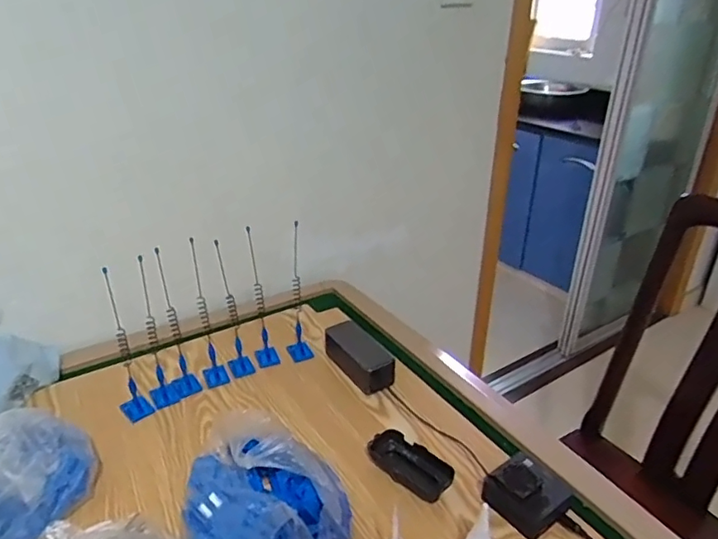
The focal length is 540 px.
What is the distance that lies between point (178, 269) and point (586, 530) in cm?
61.4

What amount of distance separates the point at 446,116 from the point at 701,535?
1.026m

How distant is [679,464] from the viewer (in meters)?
1.112

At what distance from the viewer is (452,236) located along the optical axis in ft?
4.812

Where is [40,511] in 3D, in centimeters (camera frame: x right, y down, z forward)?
(-33.8, 25.7, 57.8)

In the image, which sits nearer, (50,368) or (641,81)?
(50,368)

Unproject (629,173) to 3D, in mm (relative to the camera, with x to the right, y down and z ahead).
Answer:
(979, -348, 1964)

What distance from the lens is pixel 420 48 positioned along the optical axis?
120.6 centimetres

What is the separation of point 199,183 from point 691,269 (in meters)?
1.943

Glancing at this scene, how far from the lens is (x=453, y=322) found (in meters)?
1.602

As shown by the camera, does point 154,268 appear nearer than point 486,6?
Yes

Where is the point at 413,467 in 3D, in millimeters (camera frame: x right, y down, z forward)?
(68, 248, 681)

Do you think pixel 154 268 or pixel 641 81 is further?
pixel 641 81

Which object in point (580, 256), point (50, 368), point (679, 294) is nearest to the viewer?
point (50, 368)

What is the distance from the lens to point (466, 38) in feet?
3.840

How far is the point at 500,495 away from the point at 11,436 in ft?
1.833

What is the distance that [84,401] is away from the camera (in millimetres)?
792

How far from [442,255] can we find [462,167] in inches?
10.23

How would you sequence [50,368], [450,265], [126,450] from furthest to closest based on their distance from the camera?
[450,265] > [50,368] > [126,450]

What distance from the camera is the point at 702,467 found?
1096mm

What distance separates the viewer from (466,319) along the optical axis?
1.548 m

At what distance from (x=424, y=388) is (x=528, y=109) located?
208.9 centimetres

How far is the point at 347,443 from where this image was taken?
28.57 inches
